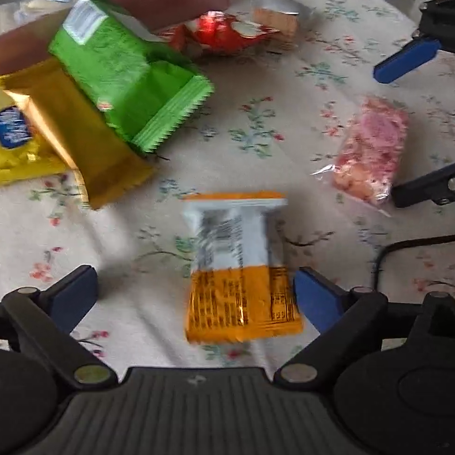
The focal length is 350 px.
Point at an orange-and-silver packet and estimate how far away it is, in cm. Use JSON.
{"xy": [237, 266], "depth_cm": 14.7}
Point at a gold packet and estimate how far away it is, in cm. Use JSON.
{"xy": [84, 139], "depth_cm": 17.1}
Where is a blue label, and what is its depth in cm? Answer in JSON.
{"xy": [2, 139], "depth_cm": 16.9}
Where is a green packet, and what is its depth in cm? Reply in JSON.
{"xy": [127, 77], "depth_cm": 16.2}
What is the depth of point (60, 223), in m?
0.168
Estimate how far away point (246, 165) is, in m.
0.195
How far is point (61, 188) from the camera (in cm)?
17.9
